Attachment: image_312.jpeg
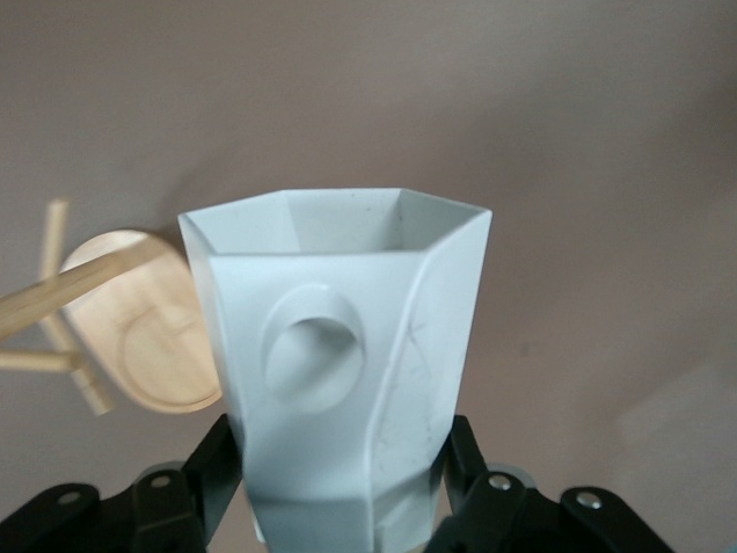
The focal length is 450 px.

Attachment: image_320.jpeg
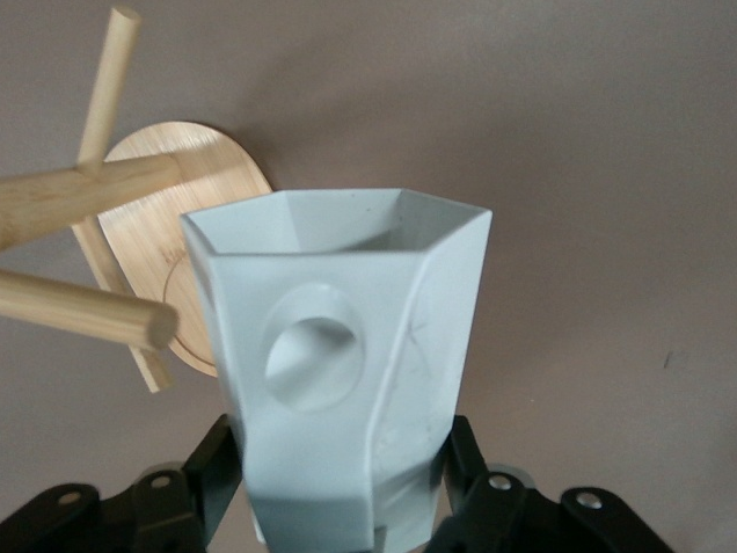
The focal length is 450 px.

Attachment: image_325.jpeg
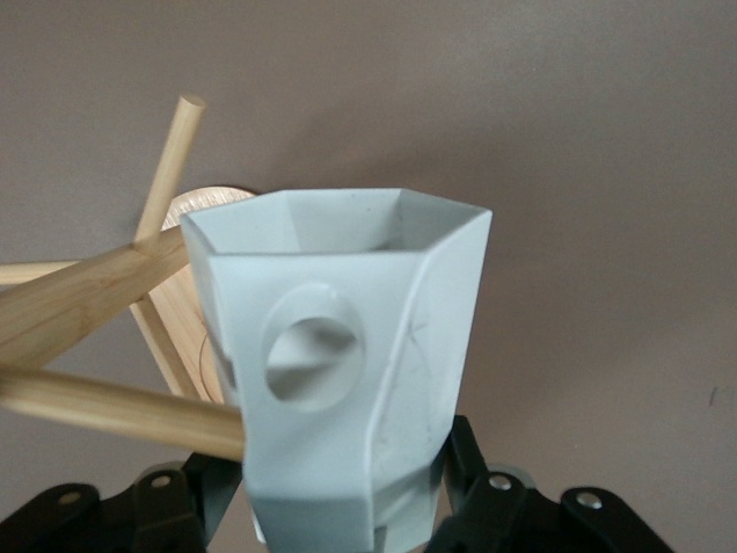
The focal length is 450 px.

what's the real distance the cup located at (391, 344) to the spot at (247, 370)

0.035 m

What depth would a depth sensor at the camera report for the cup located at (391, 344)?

0.110 m

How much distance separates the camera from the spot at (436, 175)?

0.354 m

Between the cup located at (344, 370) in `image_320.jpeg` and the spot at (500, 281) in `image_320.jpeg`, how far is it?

0.316 m

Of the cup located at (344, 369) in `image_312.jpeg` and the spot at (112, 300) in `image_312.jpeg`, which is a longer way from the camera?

the spot at (112, 300) in `image_312.jpeg`

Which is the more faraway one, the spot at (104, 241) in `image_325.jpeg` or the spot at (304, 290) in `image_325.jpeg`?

the spot at (104, 241) in `image_325.jpeg`

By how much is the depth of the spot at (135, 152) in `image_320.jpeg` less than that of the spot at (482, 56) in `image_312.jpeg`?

0.166 m

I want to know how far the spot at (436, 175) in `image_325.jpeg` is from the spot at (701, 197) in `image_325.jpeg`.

0.238 m

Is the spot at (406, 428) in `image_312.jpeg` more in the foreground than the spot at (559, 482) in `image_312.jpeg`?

yes

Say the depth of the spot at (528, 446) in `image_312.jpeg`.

0.611 m

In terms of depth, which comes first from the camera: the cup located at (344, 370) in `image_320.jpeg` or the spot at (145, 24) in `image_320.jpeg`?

the cup located at (344, 370) in `image_320.jpeg`

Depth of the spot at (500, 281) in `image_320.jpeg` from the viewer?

0.400 m

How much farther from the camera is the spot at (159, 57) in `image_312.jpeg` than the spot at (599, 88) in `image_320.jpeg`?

0.079 m

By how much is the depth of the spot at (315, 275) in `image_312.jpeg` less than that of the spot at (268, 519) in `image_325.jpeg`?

0.028 m

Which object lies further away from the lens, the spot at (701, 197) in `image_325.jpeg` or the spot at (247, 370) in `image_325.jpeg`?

the spot at (701, 197) in `image_325.jpeg`

